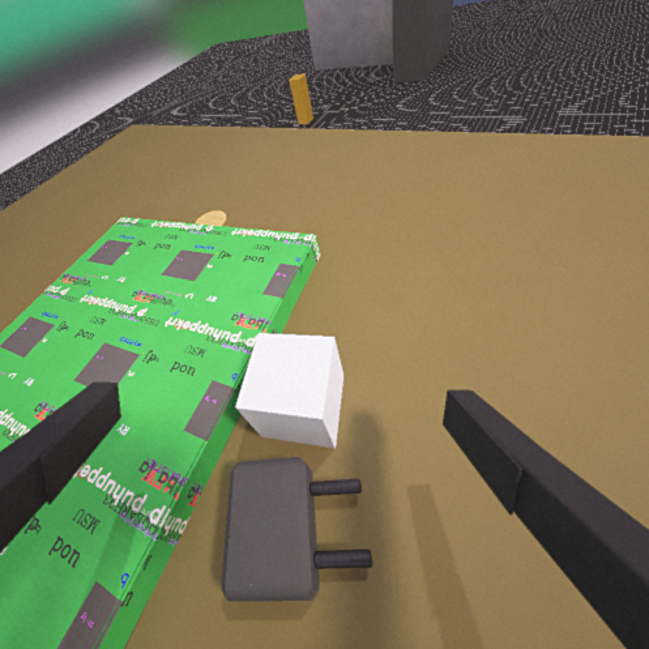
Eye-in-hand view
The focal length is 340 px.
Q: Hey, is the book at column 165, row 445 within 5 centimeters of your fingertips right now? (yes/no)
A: No.
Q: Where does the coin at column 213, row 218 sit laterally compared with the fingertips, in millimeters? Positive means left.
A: +54
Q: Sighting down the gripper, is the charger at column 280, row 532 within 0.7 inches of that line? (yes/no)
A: No.
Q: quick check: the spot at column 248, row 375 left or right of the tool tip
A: left
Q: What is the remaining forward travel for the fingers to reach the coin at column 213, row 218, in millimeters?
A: 180
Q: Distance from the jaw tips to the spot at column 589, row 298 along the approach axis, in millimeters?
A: 58
